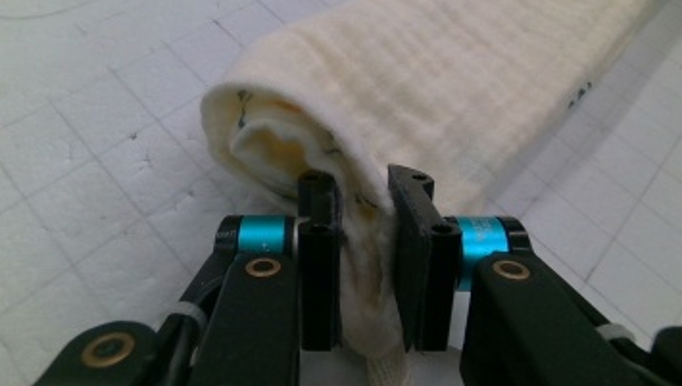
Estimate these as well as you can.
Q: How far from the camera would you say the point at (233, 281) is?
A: 66 mm
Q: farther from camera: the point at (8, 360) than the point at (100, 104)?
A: no
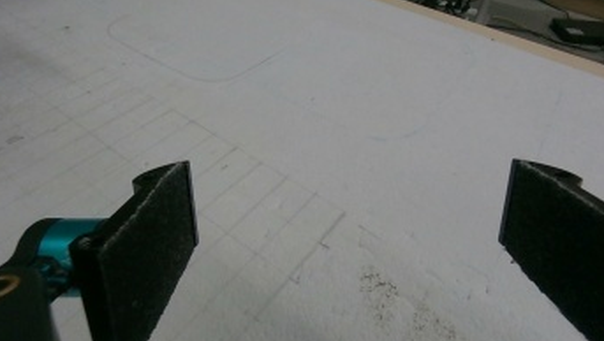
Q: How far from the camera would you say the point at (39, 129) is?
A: 237 mm
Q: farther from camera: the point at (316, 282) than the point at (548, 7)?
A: no
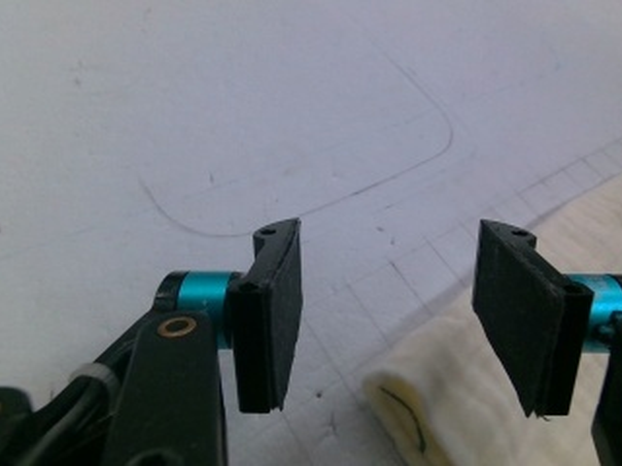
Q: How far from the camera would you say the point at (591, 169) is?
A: 207 mm
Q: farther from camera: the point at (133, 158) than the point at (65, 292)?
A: yes
